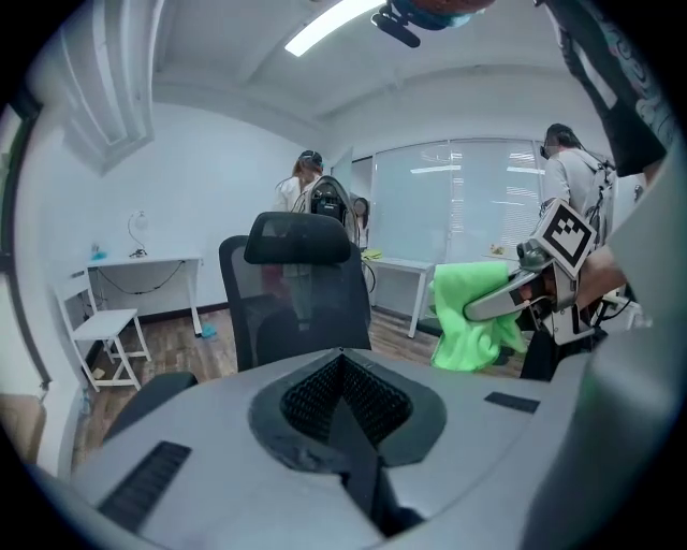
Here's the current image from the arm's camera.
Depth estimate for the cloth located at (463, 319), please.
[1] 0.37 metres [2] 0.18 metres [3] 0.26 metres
2
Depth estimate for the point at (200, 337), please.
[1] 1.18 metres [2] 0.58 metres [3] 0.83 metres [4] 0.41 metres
1
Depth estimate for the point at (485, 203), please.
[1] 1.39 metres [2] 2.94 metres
1
